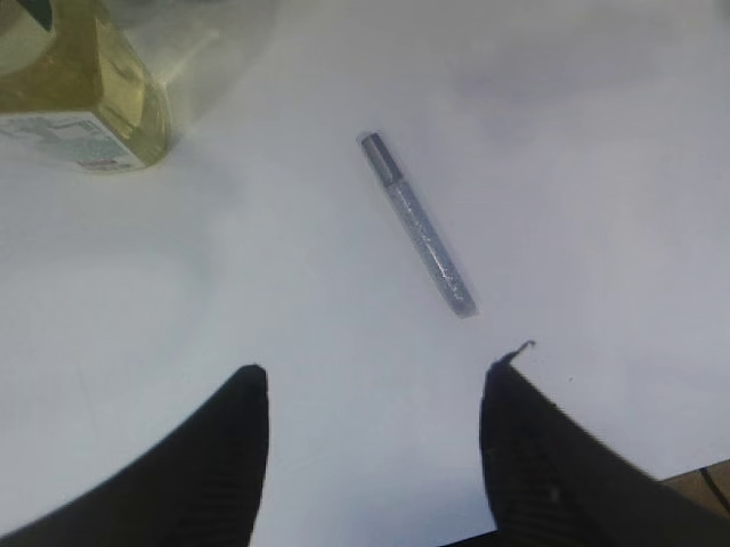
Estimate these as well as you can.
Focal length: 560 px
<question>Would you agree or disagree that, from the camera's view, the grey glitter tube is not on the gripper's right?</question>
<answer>disagree</answer>
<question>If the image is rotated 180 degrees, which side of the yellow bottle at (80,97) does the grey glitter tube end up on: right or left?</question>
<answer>left</answer>
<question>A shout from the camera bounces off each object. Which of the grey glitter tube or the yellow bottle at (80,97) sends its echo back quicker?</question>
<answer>the yellow bottle</answer>
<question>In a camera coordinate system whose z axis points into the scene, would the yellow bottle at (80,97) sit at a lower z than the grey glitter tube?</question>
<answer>yes</answer>
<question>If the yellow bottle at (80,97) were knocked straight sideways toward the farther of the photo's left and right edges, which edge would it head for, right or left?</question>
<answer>right</answer>
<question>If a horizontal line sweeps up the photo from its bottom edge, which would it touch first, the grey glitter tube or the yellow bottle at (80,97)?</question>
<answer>the grey glitter tube</answer>
